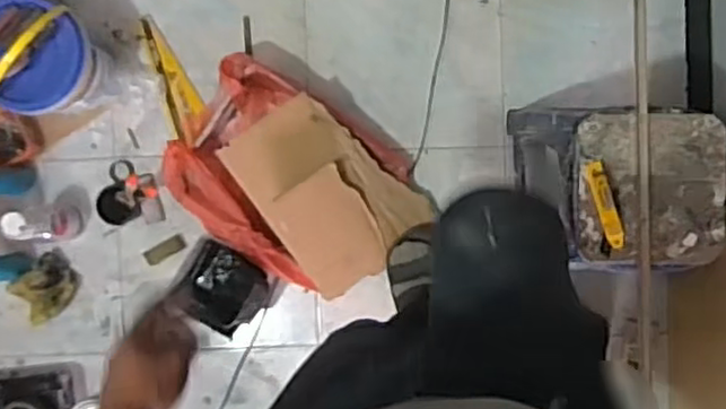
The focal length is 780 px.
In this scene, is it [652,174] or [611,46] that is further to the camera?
[611,46]

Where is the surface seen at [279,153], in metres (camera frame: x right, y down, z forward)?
(-0.152, -0.096, 1.491)

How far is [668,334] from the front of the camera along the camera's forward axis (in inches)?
63.49

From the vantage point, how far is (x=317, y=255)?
5.161 ft

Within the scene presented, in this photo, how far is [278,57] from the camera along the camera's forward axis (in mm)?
1671

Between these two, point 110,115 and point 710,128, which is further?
point 110,115

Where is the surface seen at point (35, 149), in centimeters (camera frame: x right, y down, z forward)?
(-67.2, -11.2, 170.7)

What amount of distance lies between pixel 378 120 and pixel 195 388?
2.249 feet

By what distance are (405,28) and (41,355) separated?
3.464 ft

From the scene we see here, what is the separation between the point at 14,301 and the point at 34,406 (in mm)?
227

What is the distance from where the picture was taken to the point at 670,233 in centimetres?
111.3

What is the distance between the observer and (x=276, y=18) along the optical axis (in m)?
1.671

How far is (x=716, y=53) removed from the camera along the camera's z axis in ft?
4.625

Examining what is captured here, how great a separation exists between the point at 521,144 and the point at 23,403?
3.902 ft

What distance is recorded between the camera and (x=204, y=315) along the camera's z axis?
1555 millimetres

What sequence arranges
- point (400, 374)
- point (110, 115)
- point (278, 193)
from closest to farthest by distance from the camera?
point (400, 374) < point (278, 193) < point (110, 115)

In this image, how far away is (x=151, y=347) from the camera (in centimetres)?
70.4

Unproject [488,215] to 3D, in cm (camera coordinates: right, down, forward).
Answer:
(15.0, 1.3, 90.7)

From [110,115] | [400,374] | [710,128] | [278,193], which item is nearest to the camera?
[400,374]

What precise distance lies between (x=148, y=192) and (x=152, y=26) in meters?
0.354

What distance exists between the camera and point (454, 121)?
1.639m

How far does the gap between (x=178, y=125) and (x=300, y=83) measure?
0.883 ft

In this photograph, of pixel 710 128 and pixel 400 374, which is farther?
pixel 710 128
